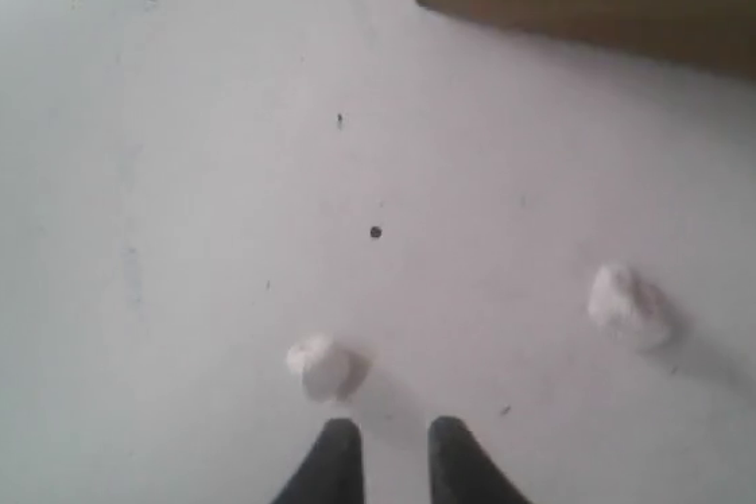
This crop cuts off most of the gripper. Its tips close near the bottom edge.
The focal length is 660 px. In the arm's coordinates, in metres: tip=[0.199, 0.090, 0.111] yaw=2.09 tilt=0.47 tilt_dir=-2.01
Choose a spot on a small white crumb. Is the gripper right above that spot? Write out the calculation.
Small white crumb: pixel (627, 309)
Going straight down, the gripper lands at: (469, 405)
Offset right in the picture ≈ 0.050 m
Offset up in the picture ≈ 0.033 m
Picture right, in the arm's axes = (cos(yaw), sin(yaw)) = (cos(2.09), sin(2.09)) = (-0.496, 0.868)
Picture up, in the arm's axes = (-sin(yaw), cos(yaw)) = (-0.868, -0.496)
Move = offset right * picture right + offset up * picture up = 0.050 * (-0.496, 0.868) + 0.033 * (-0.868, -0.496) = (-0.053, 0.027) m
New position = tip + move = (0.199, 0.090) + (-0.053, 0.027) = (0.146, 0.117) m
Length of the move = sqrt((-0.053)^2 + 0.027^2) = 0.059 m
Lined up (within 0.02 m)? 0.059 >= 0.02, so no
